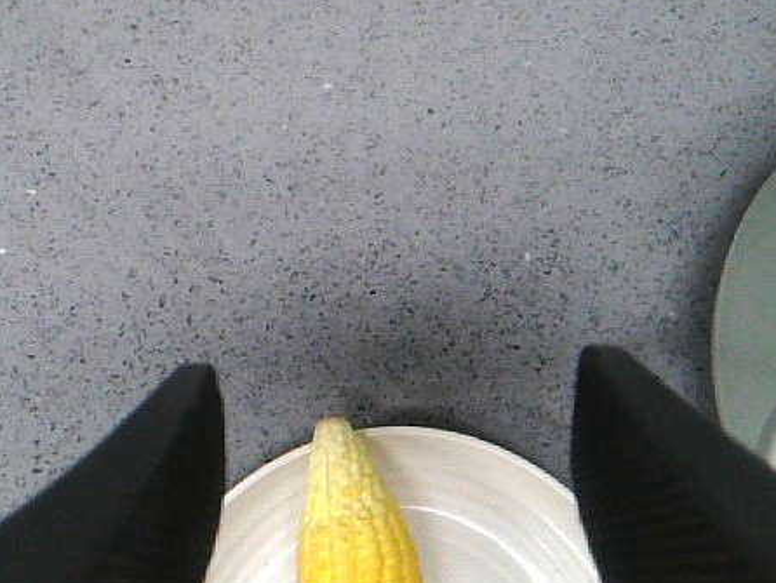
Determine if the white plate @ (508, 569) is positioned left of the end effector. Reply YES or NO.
NO
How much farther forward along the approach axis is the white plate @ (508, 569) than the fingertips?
6.0 in
